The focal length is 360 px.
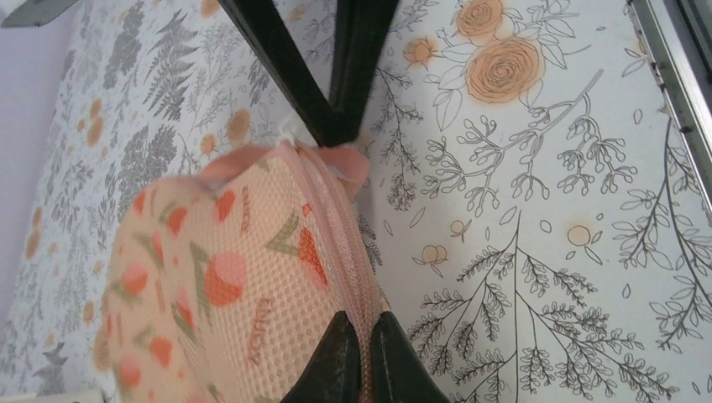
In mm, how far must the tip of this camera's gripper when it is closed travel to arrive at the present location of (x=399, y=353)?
29

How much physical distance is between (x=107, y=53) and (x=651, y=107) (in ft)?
2.035

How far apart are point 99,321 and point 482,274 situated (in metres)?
0.369

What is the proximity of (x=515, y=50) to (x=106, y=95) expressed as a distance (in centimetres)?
50.6

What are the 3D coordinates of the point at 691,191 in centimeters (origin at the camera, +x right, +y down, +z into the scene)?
(13.4, -0.3, 14.4)

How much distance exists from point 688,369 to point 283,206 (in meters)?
0.160

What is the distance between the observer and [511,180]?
181 mm

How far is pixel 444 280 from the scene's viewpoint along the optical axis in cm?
18.7

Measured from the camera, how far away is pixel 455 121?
0.671 ft

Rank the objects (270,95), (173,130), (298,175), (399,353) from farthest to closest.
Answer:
1. (173,130)
2. (270,95)
3. (298,175)
4. (399,353)

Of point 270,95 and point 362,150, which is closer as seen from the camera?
point 362,150

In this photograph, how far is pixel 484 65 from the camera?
20.4 cm

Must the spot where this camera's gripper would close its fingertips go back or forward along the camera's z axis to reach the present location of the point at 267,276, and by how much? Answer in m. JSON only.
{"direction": "forward", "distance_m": 0.032}

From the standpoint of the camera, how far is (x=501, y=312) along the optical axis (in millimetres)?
170

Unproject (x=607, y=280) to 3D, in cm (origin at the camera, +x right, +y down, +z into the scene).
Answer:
(10.5, 3.4, 15.1)

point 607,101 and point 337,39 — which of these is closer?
point 337,39

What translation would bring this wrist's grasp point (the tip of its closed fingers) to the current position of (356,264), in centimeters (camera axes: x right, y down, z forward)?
(-0.2, -1.6, 1.1)

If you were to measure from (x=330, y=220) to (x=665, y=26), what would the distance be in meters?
0.176

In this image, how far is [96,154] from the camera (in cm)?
44.7

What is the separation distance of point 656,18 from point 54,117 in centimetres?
72.5

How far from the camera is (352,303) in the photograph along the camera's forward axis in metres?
0.099

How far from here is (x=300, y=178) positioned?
12.4 cm

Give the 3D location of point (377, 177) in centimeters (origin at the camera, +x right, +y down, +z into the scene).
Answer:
(1.2, -1.4, 22.3)

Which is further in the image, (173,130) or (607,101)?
(173,130)

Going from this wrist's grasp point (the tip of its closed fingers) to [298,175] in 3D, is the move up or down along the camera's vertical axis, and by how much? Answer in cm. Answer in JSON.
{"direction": "up", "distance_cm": 4.3}

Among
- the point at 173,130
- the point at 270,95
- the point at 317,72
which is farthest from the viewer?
the point at 173,130

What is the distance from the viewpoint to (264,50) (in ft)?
0.373
